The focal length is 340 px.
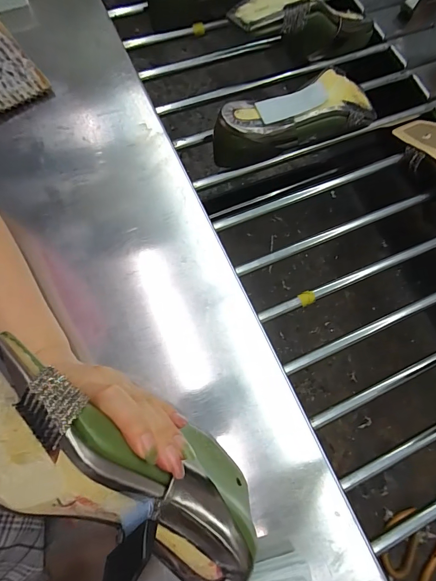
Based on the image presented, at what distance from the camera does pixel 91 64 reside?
1.488ft

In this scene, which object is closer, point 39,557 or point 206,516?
point 206,516

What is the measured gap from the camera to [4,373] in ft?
0.671

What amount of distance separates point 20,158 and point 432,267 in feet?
2.105

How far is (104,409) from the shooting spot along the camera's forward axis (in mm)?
207

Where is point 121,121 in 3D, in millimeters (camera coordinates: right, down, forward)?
(-112, -200, 415)

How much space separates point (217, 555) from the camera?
214 millimetres

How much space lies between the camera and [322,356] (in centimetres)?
38.6

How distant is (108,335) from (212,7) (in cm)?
49.3

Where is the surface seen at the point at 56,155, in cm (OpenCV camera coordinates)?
(-18.0, -15.3, 40.0)

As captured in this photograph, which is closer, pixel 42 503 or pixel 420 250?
pixel 42 503

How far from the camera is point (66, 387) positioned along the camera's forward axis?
0.200 metres

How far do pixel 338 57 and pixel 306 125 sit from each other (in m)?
0.183

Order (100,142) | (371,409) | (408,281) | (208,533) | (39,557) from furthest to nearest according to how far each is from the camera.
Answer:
(408,281), (371,409), (100,142), (39,557), (208,533)

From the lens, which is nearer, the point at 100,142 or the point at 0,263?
the point at 0,263

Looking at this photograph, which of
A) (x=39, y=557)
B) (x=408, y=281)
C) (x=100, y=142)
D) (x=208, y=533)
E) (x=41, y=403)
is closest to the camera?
(x=41, y=403)

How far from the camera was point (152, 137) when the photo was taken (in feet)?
1.350

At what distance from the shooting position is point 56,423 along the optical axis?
18.4cm

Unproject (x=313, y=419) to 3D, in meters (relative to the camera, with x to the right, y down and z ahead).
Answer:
(0.106, 0.141, 0.368)

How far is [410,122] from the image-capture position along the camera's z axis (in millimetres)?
493

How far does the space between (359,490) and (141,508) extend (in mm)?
436

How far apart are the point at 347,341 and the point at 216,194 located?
0.375m

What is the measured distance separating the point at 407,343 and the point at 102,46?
0.637 m
